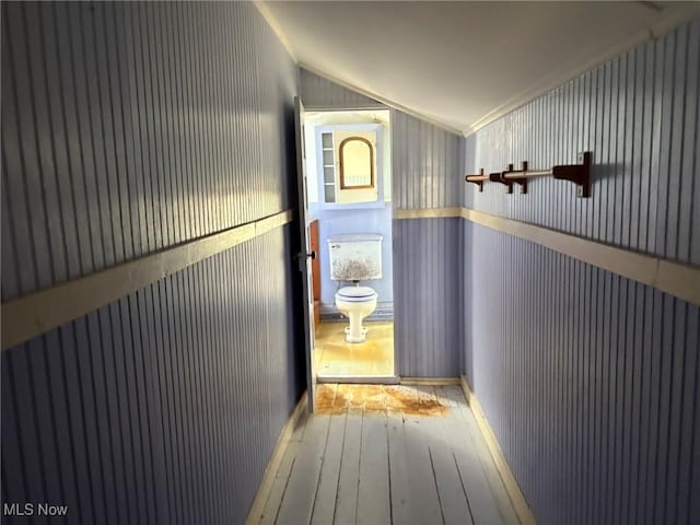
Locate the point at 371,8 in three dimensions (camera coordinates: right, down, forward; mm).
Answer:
(66, -792, 1669)

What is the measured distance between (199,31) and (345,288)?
10.7 feet

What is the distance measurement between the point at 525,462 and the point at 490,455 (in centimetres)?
59

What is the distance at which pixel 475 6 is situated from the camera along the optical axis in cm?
139

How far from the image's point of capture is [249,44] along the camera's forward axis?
7.38ft

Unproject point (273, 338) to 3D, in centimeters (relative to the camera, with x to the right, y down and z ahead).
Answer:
(-37, 37, 263)

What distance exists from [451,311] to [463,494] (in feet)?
4.86

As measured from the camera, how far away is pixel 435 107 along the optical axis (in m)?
2.88

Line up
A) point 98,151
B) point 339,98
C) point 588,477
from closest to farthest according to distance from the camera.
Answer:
point 98,151
point 588,477
point 339,98

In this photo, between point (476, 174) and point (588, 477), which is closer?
point (588, 477)

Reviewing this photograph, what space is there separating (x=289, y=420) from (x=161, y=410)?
172 centimetres

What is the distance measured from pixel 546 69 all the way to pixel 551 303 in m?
0.74

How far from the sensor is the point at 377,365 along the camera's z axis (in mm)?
3957

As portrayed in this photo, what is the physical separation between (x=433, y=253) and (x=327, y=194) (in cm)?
176

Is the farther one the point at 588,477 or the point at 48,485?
the point at 588,477

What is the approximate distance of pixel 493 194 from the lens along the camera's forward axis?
8.49ft

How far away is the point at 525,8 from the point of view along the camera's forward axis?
1.30 m

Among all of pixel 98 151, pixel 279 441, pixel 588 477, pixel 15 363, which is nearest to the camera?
pixel 15 363

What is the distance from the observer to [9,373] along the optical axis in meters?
0.78

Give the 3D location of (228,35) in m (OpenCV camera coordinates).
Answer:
(-0.44, -0.82, 1.93)

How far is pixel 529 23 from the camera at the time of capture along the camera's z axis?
1358 millimetres

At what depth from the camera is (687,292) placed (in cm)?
98

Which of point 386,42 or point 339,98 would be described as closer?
point 386,42
